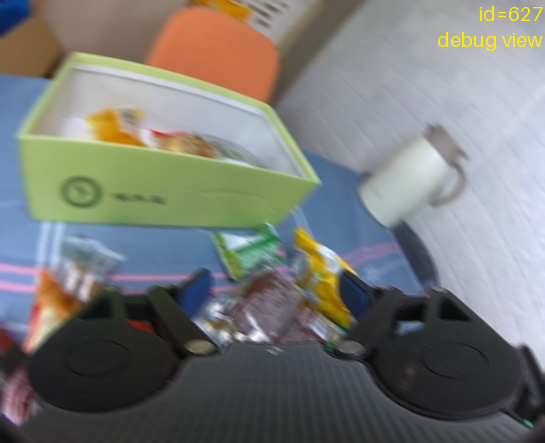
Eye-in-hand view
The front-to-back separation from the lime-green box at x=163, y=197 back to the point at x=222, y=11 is 47.0 cm.
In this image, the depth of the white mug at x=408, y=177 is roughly 49.2 cm.
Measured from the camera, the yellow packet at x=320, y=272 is 24.9 cm away.
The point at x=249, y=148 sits 37.0 cm from the camera.
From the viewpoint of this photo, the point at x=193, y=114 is 31.1 cm away.
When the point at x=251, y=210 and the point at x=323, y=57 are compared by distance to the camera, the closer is the point at x=251, y=210.
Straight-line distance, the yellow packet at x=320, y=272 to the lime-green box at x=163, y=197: 16.4 cm.
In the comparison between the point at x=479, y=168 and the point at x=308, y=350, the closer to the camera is the point at x=308, y=350.
